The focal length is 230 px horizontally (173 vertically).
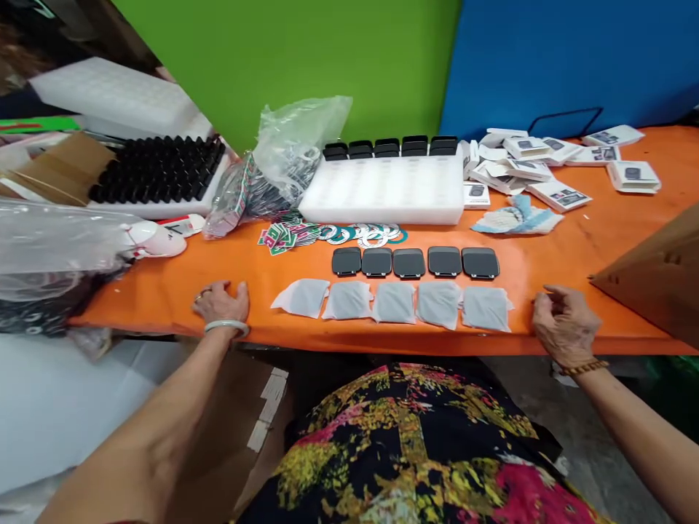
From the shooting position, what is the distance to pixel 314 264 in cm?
48.3

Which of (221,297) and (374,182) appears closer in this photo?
(221,297)

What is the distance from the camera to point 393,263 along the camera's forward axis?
1.459 ft

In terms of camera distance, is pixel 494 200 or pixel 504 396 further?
pixel 494 200

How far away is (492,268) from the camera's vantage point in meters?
0.396

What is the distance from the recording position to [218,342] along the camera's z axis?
1.204ft

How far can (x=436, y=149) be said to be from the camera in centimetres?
51.7

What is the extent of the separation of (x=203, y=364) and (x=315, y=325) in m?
0.166

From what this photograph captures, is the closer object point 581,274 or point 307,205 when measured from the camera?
point 581,274

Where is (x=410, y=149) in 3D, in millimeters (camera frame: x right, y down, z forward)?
(144, -352, 530)

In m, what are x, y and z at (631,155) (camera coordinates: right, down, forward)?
(0.678, -0.338, 0.508)

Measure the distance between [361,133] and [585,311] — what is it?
2.235ft

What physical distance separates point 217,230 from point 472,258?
0.576 m

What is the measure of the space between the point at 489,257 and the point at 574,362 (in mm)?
229

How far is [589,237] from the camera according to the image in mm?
406

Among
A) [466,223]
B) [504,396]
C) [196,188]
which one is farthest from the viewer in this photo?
[196,188]

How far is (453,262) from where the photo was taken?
0.422m

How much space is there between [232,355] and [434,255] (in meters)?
0.678

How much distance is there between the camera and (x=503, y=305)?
35.0 centimetres

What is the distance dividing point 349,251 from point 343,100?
1.307 feet

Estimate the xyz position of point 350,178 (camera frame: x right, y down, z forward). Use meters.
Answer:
(0.003, -0.259, 0.535)

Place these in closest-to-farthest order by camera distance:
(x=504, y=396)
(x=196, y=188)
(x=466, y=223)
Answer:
(x=504, y=396)
(x=466, y=223)
(x=196, y=188)

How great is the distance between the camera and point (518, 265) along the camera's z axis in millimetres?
393
